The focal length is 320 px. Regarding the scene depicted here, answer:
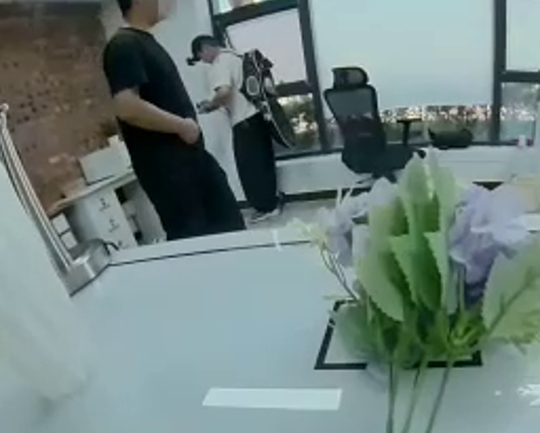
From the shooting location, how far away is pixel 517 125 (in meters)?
2.425

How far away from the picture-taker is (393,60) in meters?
2.763

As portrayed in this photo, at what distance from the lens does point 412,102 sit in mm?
2812

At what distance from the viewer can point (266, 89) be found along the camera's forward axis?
267.3 centimetres

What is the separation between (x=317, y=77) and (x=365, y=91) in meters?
0.708

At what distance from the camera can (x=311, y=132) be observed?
330.6cm

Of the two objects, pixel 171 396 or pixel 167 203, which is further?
pixel 167 203

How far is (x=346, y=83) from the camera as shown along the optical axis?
2.530m

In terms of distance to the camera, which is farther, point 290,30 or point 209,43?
point 290,30

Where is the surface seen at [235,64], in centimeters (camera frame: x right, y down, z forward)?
(-31.0, -114.6, 257.6)

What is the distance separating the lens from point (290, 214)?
2.875 metres

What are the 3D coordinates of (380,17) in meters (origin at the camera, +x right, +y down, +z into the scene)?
(0.816, -1.817, 2.689)

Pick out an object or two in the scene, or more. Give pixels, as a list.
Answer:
- flower heads [437,254]

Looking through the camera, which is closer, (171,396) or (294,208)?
(171,396)

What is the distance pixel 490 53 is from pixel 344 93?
54.11 inches

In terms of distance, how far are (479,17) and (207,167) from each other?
8.578ft

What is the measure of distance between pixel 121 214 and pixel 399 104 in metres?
2.597

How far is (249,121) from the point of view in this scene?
8.792 feet
